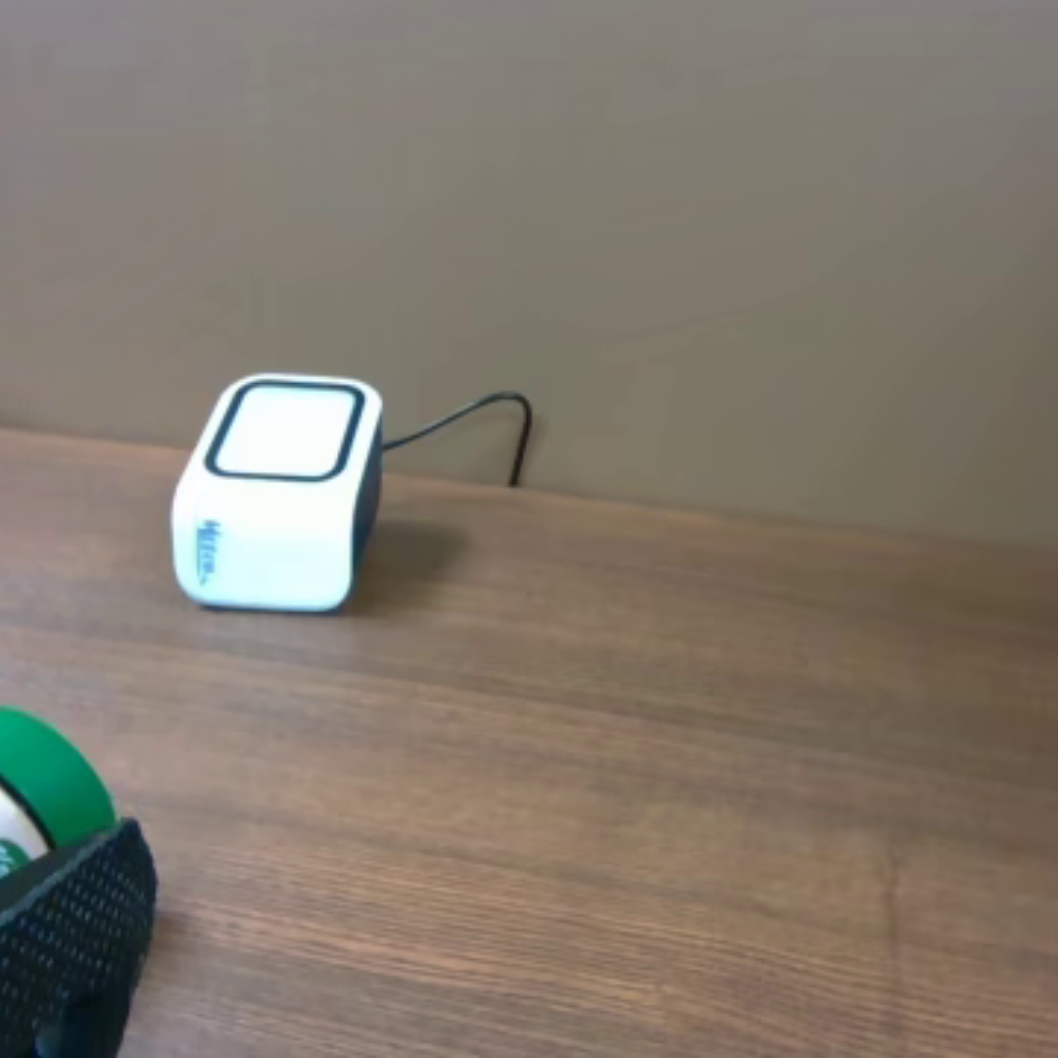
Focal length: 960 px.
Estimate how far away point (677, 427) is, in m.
0.616
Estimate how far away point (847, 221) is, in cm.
54.7
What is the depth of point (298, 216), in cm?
58.7
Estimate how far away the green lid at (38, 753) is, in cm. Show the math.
Physical span ≈ 2.1 cm
Edge pixels: (11, 792), (54, 732)
Apparent span = √((54 - 11)² + (792 - 732)²) = 74 px
Distance from the camera = focal length · physical span / apparent span = 960 · 2.1 / 74 = 27.2 cm
